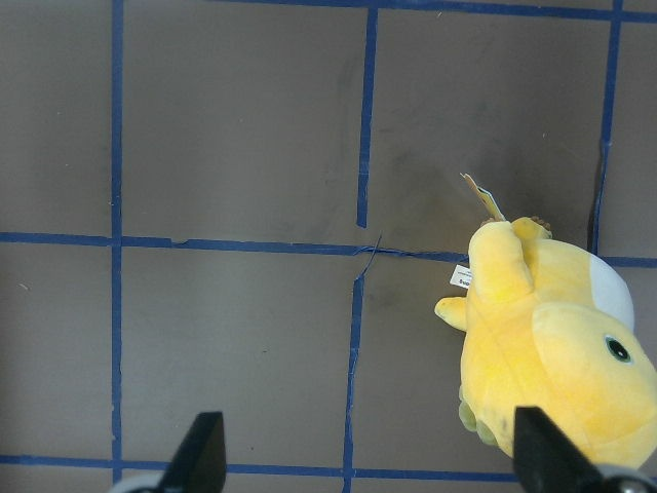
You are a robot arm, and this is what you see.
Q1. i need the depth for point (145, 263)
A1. ~475 millimetres

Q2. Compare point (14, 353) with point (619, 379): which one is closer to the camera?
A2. Point (619, 379)

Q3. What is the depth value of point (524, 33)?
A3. ~453 millimetres

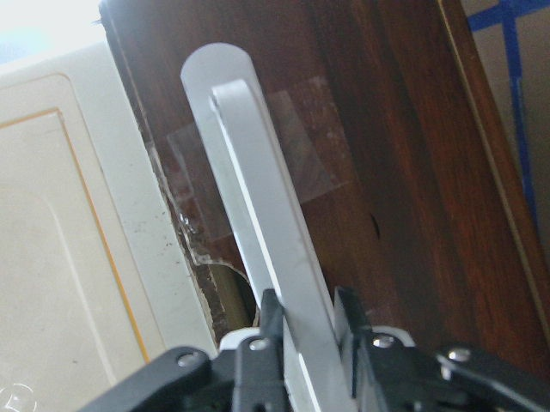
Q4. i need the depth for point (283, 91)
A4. ~232 millimetres

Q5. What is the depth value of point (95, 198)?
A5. ~228 millimetres

